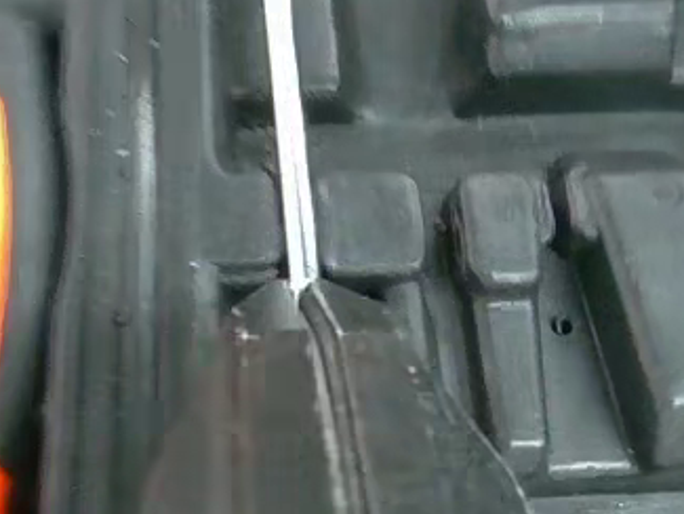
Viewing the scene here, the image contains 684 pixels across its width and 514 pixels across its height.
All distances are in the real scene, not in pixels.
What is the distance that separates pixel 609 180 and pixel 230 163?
6.1 centimetres

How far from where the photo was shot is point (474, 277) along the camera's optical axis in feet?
0.421

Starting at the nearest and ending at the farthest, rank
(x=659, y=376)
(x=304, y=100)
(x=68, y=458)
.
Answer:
(x=68, y=458), (x=659, y=376), (x=304, y=100)

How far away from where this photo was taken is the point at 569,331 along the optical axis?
0.130 meters

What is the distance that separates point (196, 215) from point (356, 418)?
0.186 feet

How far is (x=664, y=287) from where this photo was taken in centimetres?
13.1

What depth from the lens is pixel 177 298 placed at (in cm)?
11.8

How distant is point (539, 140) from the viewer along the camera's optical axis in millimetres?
154

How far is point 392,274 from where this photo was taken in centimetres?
12.7

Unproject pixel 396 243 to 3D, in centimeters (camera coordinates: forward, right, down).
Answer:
(12.9, 0.8, -0.2)

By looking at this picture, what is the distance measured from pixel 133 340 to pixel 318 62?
0.208 feet

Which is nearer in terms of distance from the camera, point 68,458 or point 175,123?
point 68,458

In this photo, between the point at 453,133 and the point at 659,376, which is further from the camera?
the point at 453,133

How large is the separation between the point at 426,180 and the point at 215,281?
0.045 meters

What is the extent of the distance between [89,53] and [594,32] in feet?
0.287

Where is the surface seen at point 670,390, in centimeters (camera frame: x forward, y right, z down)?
(12.4, 4.6, 1.9)

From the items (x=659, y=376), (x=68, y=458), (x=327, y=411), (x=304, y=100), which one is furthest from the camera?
(x=304, y=100)

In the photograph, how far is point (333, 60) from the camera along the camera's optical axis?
0.149 meters

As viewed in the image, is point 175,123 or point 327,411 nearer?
point 327,411

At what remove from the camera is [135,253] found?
0.391ft

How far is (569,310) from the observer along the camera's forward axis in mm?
131

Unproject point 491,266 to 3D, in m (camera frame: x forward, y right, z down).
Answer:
(0.129, 0.022, 0.001)
